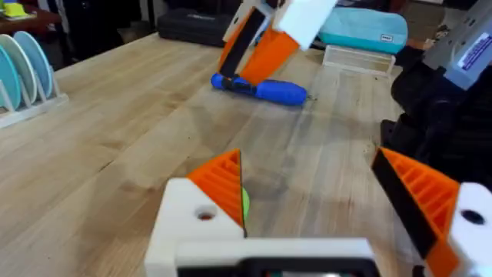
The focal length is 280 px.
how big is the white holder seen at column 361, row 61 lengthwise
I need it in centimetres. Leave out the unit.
18.7

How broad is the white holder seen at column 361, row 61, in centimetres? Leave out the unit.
6.0

